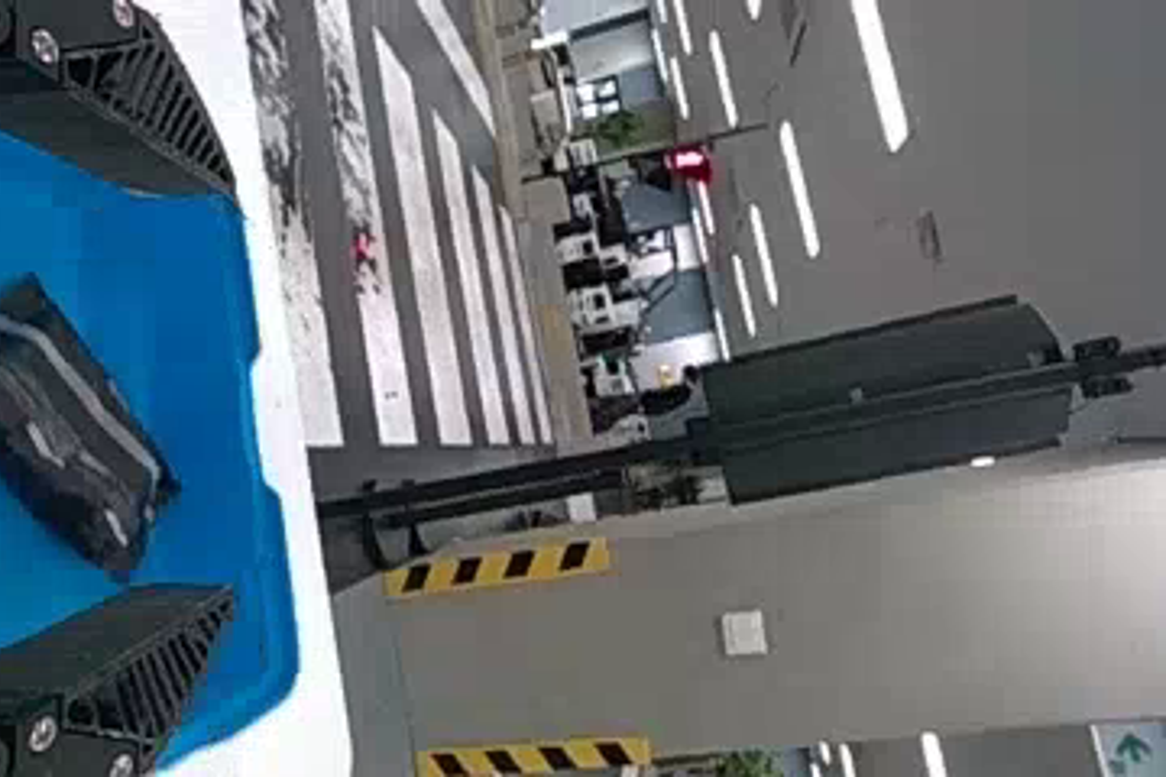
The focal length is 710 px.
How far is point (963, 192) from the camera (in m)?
3.509
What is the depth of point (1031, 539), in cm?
202.2
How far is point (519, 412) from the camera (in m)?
5.379
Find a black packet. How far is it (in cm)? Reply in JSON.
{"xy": [17, 380], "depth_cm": 31.2}
